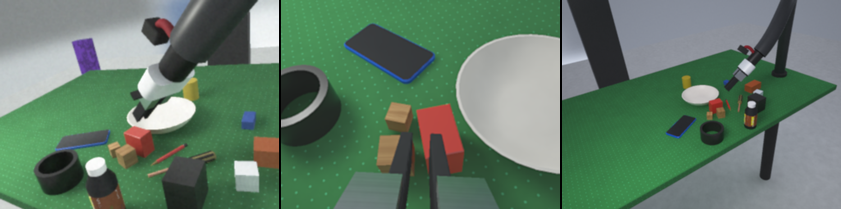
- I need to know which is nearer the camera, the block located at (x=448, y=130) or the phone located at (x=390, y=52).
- the block
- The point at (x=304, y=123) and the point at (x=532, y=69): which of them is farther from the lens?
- the point at (x=532, y=69)
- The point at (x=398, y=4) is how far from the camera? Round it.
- 18 in
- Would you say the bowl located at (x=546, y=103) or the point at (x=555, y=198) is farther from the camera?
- the bowl located at (x=546, y=103)
